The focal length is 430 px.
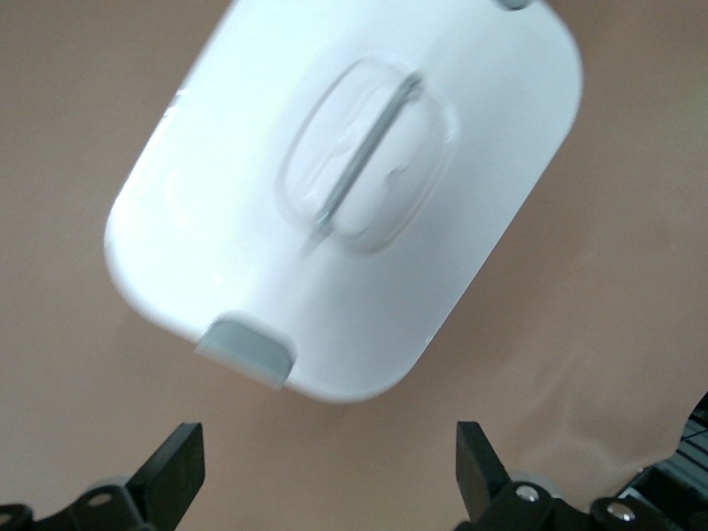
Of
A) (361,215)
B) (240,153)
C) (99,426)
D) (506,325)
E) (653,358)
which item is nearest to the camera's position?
(240,153)

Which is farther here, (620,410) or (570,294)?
(620,410)

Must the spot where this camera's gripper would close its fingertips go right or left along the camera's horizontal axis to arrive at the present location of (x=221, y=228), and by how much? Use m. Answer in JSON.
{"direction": "left", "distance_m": 0.074}

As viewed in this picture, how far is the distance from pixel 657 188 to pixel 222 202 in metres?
0.551

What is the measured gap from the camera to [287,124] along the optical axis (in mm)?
267

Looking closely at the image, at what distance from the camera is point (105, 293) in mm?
404

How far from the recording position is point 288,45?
10.14 inches

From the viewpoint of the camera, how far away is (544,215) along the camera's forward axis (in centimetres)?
51.2

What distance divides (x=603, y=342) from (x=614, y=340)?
1.8 centimetres

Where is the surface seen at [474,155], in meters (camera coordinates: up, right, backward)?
(0.085, 0.086, -0.315)

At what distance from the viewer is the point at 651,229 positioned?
0.560 metres

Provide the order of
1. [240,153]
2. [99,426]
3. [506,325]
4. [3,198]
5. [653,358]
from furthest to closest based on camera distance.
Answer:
1. [653,358]
2. [506,325]
3. [99,426]
4. [3,198]
5. [240,153]

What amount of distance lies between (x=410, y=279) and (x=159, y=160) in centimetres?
18.2

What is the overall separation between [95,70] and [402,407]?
46.4 centimetres

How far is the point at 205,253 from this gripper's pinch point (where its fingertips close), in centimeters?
15.1

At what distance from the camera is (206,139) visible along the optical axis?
0.251m

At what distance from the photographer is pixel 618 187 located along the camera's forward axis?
0.531m

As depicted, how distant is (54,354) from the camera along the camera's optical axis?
0.405 metres

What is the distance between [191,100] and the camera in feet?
0.800

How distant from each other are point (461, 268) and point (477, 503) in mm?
222

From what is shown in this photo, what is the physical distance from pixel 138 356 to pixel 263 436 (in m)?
0.160

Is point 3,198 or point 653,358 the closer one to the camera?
point 3,198

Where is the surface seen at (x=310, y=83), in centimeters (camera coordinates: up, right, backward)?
(11.7, -3.0, -26.8)

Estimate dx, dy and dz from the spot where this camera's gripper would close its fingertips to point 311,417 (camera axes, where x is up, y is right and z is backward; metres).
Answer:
(-0.106, -0.042, -0.326)

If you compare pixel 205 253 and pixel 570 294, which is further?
pixel 570 294

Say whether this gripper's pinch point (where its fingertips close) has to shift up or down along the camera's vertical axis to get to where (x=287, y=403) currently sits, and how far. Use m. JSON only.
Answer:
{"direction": "down", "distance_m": 0.086}

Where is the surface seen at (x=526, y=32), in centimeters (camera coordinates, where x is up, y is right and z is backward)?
(17.3, 12.3, -30.9)
